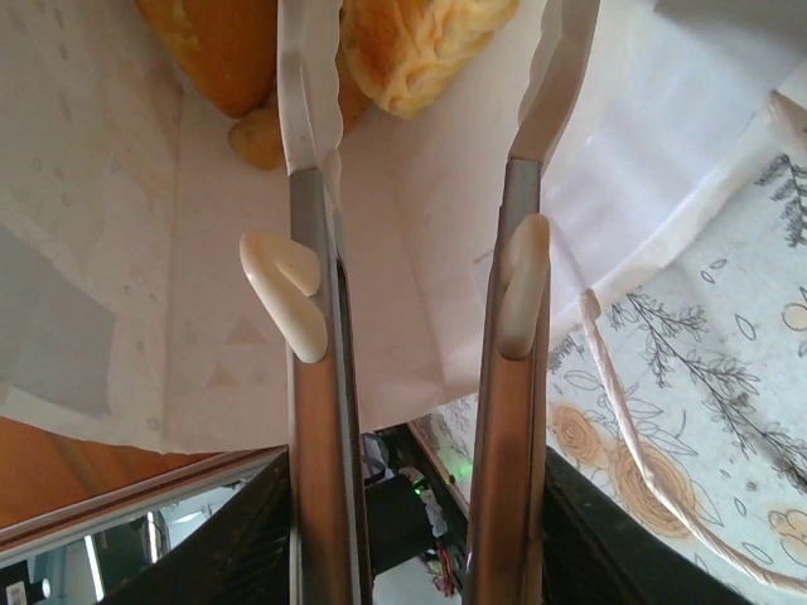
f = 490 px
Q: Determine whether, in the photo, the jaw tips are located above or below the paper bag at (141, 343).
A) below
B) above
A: A
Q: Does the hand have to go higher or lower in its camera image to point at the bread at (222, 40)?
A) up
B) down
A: A
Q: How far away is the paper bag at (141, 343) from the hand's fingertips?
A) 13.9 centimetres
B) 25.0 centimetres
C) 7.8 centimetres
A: A
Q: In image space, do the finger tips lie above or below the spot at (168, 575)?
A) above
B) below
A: A
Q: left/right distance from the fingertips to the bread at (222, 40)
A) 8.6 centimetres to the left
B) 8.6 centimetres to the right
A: A
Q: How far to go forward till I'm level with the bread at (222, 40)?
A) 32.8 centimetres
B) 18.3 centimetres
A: B
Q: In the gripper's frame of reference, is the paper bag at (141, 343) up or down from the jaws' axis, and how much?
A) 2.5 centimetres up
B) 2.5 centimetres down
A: B
